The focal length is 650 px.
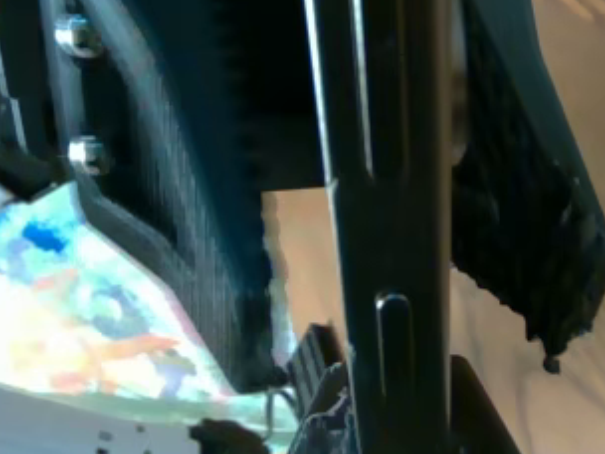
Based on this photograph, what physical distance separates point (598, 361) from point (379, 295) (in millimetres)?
352

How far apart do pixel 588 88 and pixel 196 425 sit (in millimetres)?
374

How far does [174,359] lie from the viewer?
1174 mm

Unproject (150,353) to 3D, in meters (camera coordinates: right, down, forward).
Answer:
(-0.254, 0.213, 1.162)

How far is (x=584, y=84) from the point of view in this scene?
439mm

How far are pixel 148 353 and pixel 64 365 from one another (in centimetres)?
13.2

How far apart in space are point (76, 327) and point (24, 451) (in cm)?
71.4

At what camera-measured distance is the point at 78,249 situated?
1.034 m

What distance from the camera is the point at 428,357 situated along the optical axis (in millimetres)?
70

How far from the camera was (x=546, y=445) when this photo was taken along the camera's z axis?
0.388 metres

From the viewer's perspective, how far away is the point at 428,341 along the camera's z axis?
69mm

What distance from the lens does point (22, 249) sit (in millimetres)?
1016

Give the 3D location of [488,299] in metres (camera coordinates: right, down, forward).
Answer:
(0.139, 0.054, 0.474)

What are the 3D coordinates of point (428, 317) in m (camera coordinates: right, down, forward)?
(0.014, 0.010, 0.068)

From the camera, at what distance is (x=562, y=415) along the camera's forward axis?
1.253 ft

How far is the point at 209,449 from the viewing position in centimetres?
48.4
